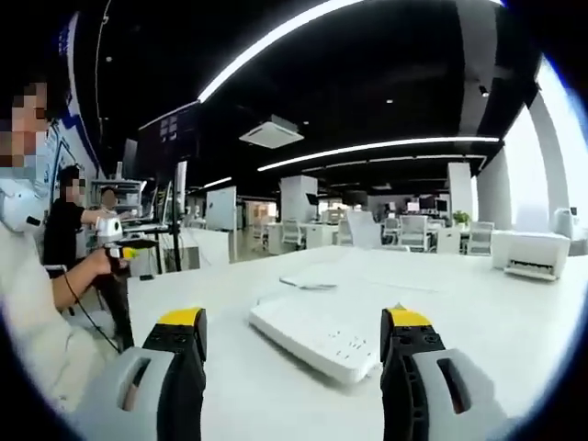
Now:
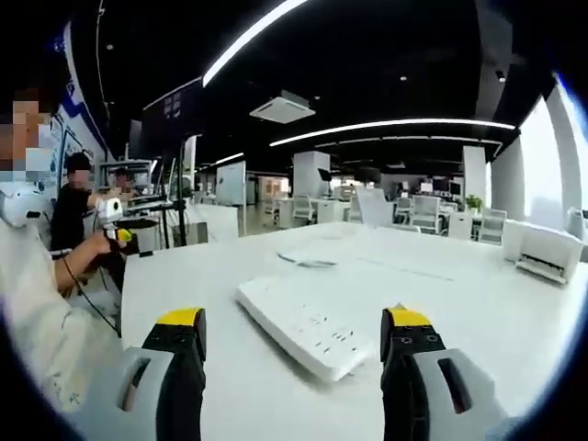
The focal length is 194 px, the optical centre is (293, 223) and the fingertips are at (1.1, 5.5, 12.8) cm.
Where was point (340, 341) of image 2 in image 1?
[356, 349]
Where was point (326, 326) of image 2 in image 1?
[342, 338]
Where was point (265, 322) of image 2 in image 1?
[285, 340]
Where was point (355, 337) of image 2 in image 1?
[368, 344]
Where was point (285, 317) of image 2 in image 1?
[303, 334]
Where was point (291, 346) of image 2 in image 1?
[313, 359]
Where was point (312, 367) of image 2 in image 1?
[333, 373]
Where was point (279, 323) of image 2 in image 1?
[300, 340]
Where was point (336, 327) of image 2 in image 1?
[351, 338]
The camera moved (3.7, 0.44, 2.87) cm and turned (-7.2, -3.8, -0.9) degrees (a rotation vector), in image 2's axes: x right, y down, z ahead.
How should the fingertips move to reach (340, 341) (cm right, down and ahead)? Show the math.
Match in image 1: (356, 349)
Lens distortion: too large to triangulate
Depth by eye: about 16.7 cm
Right of the camera: about 4.8 cm
Down from the camera: about 12.0 cm
From the fingertips = (right, down, depth) - fingertips = (4.8, 12.0, 16.7) - (1.1, 5.5, 12.8) = (3.7, 6.5, 3.9) cm
Between the fingers? no
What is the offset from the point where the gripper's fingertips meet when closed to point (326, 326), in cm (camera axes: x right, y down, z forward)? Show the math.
Match in image 1: (342, 338)
Lens distortion: too large to triangulate
Depth by eye: about 19.6 cm
Right of the camera: about 3.8 cm
Down from the camera: about 11.7 cm
From the fingertips = (right, down, depth) - fingertips = (3.8, 11.7, 19.6) - (1.1, 5.5, 12.8) = (2.7, 6.2, 6.8) cm
Between the fingers? no
